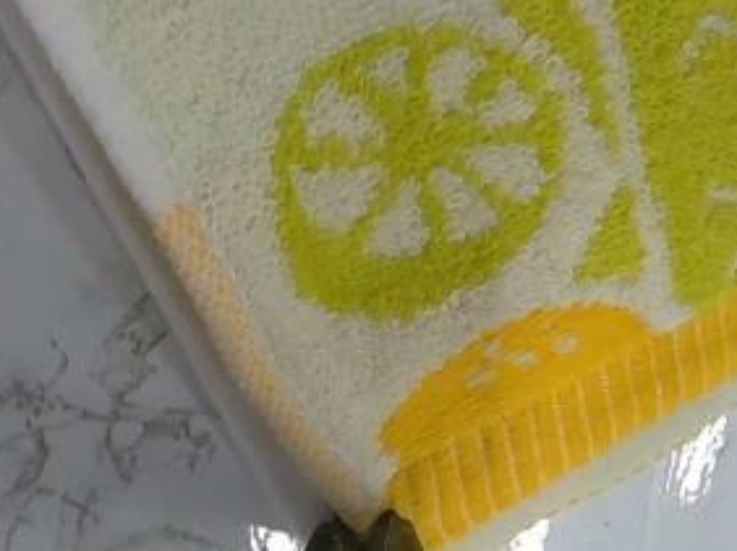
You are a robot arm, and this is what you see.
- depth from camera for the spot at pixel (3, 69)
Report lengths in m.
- around 0.102 meters
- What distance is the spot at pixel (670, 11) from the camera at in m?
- around 0.131 meters
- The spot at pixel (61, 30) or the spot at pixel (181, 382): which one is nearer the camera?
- the spot at pixel (61, 30)
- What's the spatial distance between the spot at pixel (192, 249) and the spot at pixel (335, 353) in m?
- around 0.025 meters
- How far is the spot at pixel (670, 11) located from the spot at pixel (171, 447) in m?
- around 0.083 meters
